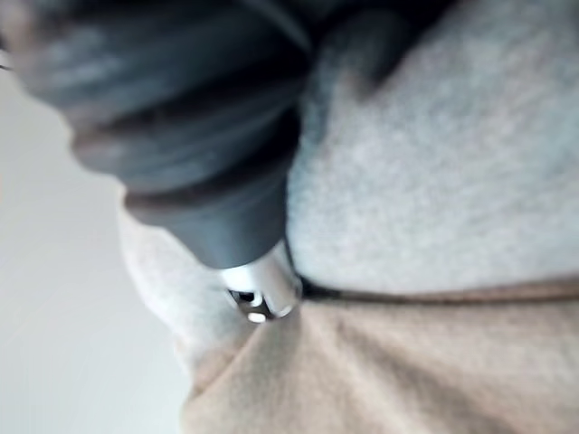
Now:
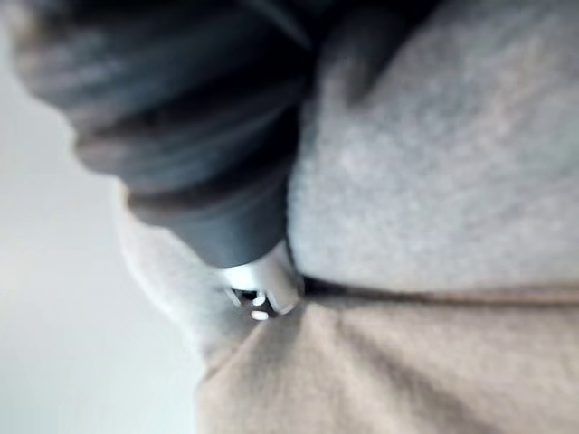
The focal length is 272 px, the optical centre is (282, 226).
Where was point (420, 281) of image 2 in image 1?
moved
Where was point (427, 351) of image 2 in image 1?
moved
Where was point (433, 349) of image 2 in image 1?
moved
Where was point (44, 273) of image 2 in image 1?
[22, 313]
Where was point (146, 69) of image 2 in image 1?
on the gripper
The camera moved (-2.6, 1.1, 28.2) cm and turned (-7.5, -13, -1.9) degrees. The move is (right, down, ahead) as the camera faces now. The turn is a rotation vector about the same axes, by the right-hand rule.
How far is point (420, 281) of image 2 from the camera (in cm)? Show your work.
In image 1: it moved, so can't triangulate
Depth by eye ≈ 7.2 cm
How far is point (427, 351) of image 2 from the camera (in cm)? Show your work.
In image 1: it moved, so can't triangulate
Depth by eye ≈ 7.1 cm
